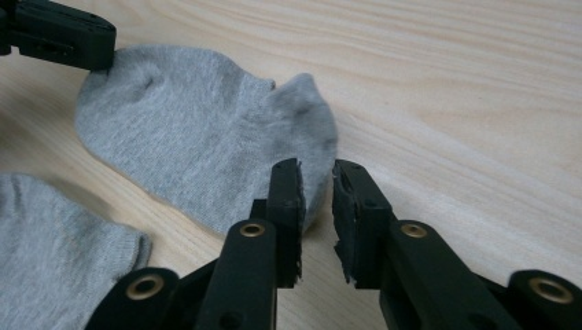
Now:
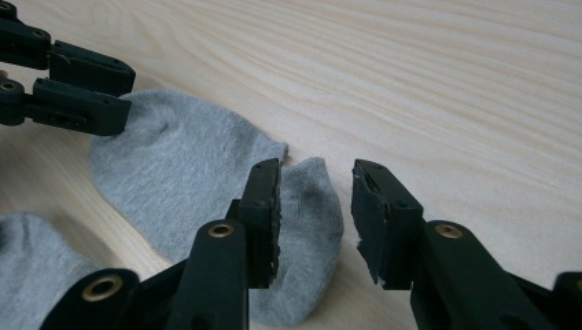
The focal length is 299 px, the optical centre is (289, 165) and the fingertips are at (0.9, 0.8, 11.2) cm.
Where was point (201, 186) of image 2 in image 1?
[191, 129]
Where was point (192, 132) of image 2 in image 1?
[178, 81]
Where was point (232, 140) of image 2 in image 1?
[219, 79]
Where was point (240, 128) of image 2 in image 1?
[226, 67]
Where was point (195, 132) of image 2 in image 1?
[181, 80]
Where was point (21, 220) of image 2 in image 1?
[11, 181]
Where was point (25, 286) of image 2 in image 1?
[22, 244]
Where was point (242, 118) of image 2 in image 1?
[226, 58]
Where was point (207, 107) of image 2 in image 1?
[191, 52]
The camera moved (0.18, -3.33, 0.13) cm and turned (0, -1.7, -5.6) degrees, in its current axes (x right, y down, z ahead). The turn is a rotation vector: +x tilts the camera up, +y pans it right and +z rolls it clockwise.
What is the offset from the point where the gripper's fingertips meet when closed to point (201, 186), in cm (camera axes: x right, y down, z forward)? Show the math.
Same point in image 1: (191, 129)
Lens distortion: small
Corrected for the turn = (191, 129) rotated by (0, 1.7, 5.6) degrees = (205, 120)
Shift in y = 120 - 186 = -66 px
Pixels from centre = 120 - 165 = -45 px
Depth = (focal length · move down - pixels from centre · move ahead) / shift = (299 · (-3.33) - (-45) · 0.13) / (-66) = (-995.67 - (-5.85)) / (-66) = -989.82 / (-66) = 15.0 cm
Right of the camera = (x - centre x) · depth / focal length = (201 - 289) · 15.0 / 299 = -4.4 cm
Down from the camera = (y - centre y) · depth / focal length = (186 - 165) · 15.0 / 299 = 1.1 cm
Offset = (right, down, depth) - fingertips = (-4.4, 1.1, 15.0) - (0.9, 0.8, 11.2) = (-5.3, 0.3, 3.8) cm
Would the fingertips close on that exact spot? no
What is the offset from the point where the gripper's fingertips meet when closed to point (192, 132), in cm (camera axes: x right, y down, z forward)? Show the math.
Same point in image 1: (178, 81)
Lens distortion: small
Corrected for the turn = (178, 81) rotated by (0, 1.7, 5.6) degrees = (197, 72)
Shift in y = 72 - 132 = -60 px
Pixels from centre = 72 - 165 = -93 px
Depth = (focal length · move down - pixels from centre · move ahead) / shift = (299 · (-3.33) - (-93) · 0.13) / (-60) = (-995.67 - (-12.09)) / (-60) = -983.58 / (-60) = 16.4 cm
Right of the camera = (x - centre x) · depth / focal length = (192 - 289) · 16.4 / 299 = -5.3 cm
Down from the camera = (y - centre y) · depth / focal length = (132 - 165) · 16.4 / 299 = -1.8 cm
Offset = (right, down, depth) - fingertips = (-5.3, -1.8, 16.4) - (0.9, 0.8, 11.2) = (-6.2, -2.6, 5.2) cm
Would the fingertips close on that exact spot? no
